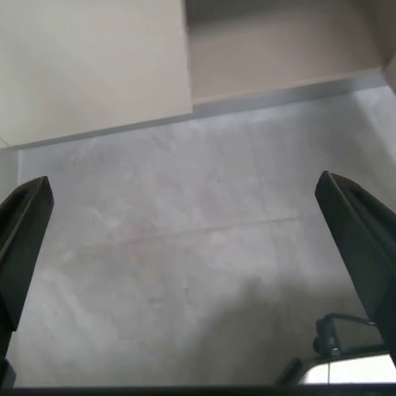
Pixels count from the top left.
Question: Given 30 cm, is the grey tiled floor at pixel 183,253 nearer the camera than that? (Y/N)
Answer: N

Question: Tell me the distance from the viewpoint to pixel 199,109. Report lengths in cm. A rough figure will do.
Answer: 76 cm

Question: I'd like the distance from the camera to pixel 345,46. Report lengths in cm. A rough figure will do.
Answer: 73 cm

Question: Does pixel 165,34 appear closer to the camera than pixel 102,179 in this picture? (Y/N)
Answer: Y

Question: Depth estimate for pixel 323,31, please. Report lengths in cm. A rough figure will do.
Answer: 74 cm

